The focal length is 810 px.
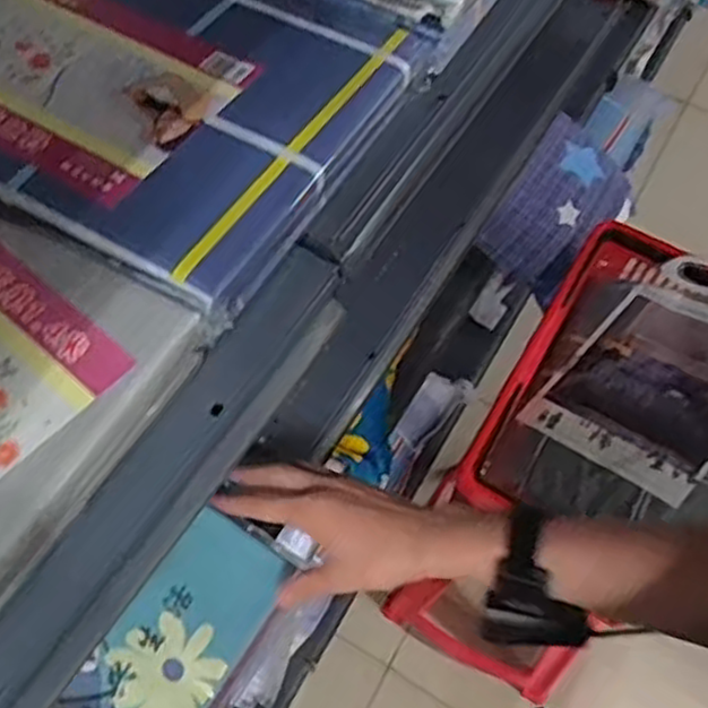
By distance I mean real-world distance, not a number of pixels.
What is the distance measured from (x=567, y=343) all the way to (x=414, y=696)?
2.558ft

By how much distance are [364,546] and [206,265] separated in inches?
10.19

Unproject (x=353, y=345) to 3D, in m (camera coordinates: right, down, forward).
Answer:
(-0.002, -0.011, 1.042)

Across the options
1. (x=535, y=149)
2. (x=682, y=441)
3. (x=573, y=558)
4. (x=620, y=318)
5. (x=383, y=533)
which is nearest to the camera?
(x=573, y=558)

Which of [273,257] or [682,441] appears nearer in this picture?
[273,257]

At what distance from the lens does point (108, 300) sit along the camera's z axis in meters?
0.39

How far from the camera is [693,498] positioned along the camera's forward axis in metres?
0.93

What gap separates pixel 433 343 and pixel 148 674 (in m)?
1.06

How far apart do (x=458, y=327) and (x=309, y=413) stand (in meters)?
0.67

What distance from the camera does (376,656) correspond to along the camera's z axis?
1.52 metres

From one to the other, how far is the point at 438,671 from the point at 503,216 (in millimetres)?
835

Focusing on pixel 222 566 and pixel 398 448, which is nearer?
pixel 222 566

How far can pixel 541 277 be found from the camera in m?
1.33

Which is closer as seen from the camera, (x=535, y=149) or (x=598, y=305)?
(x=598, y=305)

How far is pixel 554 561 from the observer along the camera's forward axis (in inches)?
20.43

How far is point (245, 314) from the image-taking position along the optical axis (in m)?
0.45

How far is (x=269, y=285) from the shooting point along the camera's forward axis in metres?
0.46

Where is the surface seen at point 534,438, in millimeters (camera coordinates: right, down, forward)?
(218, 103, 1013)

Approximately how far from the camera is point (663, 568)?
0.49 m

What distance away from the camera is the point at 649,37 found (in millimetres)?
1892

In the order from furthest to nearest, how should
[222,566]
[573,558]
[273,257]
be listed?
[222,566] → [573,558] → [273,257]

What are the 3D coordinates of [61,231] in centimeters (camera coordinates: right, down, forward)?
(-14.9, -6.3, 40.4)

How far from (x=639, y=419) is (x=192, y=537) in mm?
589
